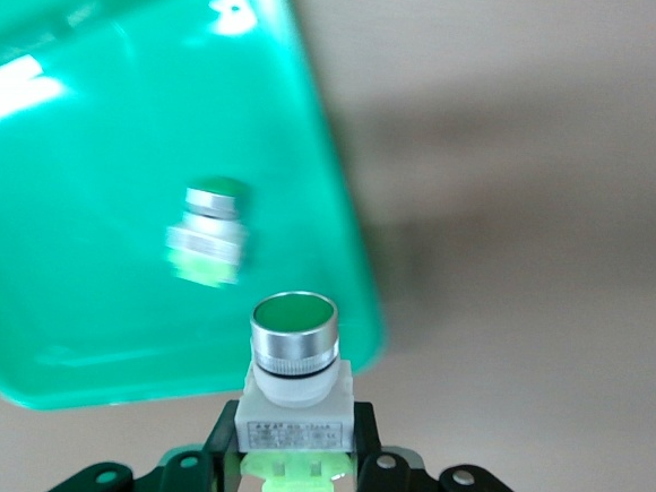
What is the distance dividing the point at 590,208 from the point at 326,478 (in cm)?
20.1

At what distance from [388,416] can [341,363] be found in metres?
0.19

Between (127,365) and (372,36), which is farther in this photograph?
(127,365)

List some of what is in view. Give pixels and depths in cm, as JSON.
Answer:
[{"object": "green tray", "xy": [61, 131], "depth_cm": 27.8}, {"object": "green button", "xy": [294, 374], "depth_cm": 13.3}]

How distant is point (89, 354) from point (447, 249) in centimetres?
29.6

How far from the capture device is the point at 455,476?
0.11 meters

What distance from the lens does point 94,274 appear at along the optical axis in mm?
320

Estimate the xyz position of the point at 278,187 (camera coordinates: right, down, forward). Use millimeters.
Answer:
(-30, -36, 268)

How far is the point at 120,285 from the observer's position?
0.32 meters

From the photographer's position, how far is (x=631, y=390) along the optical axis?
0.929ft

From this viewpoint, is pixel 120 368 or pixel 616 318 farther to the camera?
pixel 120 368

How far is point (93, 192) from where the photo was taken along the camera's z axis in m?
0.29

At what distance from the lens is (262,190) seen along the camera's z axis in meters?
0.27

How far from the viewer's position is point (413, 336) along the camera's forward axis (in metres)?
0.29

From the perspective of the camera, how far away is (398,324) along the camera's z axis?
0.29 metres

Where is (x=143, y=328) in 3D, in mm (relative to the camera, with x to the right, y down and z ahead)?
(-142, 64, 333)

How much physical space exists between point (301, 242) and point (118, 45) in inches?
6.07

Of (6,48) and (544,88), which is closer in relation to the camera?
(544,88)
